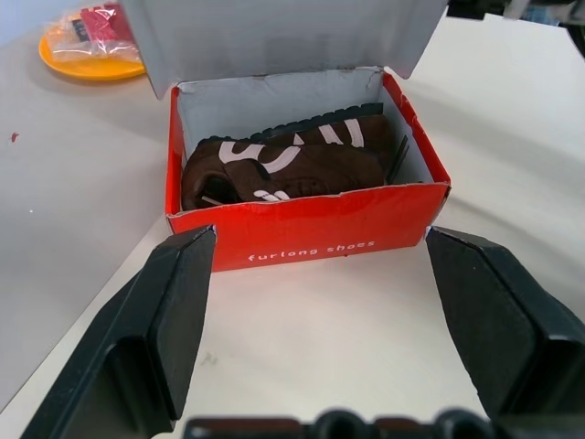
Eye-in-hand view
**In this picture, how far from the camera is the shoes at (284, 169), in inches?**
11.2

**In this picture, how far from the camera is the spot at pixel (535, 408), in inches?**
2.6

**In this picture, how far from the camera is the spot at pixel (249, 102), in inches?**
13.2

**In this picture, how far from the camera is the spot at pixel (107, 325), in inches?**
2.4

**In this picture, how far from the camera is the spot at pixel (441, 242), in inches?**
3.8

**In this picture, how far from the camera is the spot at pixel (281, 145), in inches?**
12.1

